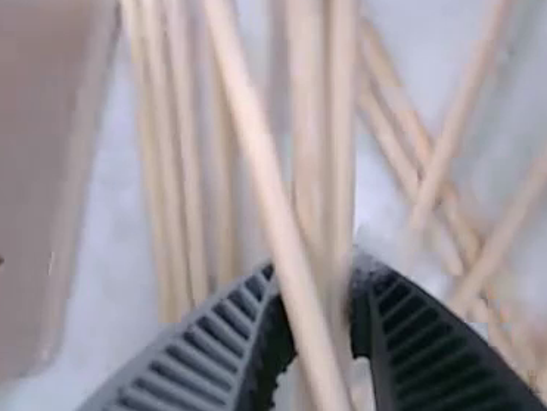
I want to know how far the surface at [117, 366] is from the surface at [422, 214]. I need it in metres. Answer in JSON.
Answer:
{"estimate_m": 0.118}
I want to know how far the surface at [47, 360] is from the surface at [229, 317]. I need it in metres. Answer in JSON.
Answer:
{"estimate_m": 0.150}
I want to know how far the surface at [387, 87] is from the surface at [71, 314]. I need it in metres. Answer in JSON.
Answer:
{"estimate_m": 0.133}
Compare the depth of the surface at [196, 123] and the surface at [47, 360]; which is closer to the camera? Answer in JSON.
Answer:
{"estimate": "surface at [196, 123]"}
